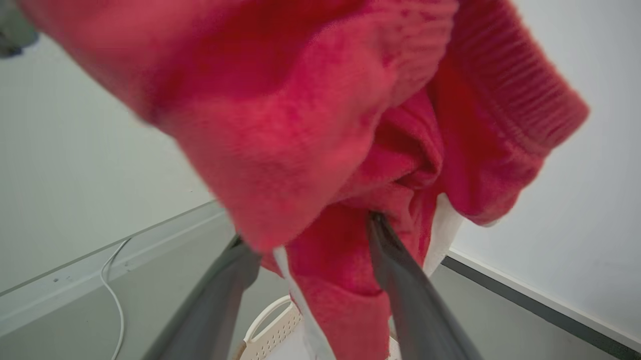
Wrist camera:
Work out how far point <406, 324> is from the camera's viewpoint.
0.069 m
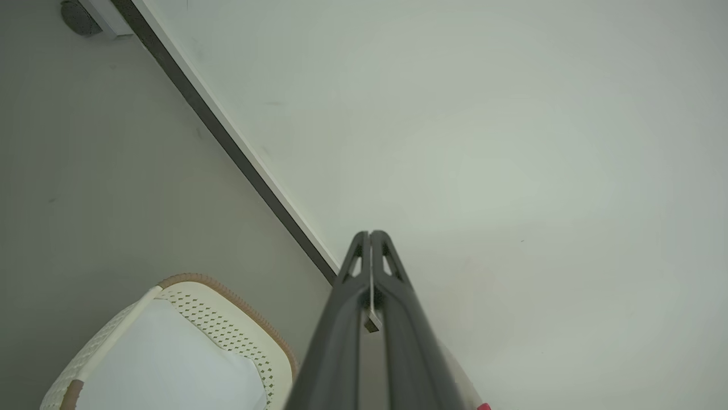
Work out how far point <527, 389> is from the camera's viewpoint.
1.115 m
